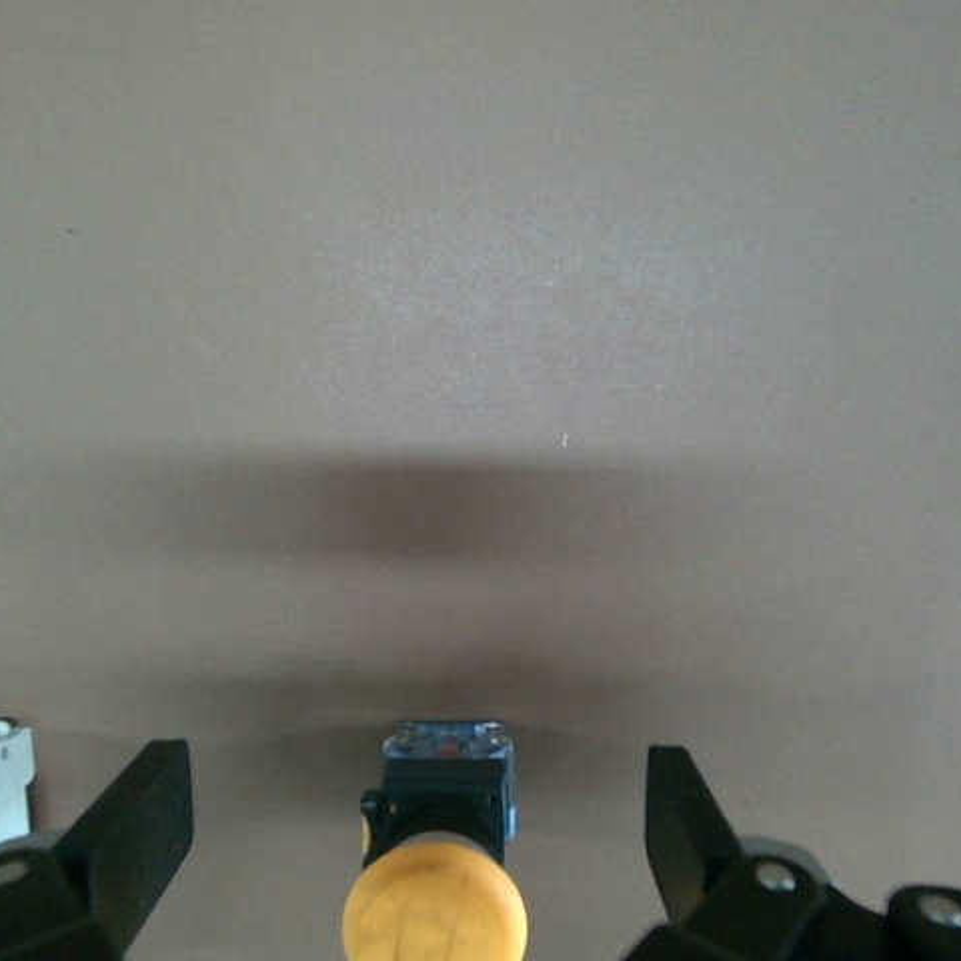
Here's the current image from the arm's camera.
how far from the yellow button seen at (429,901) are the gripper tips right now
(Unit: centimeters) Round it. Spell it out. Three centimetres
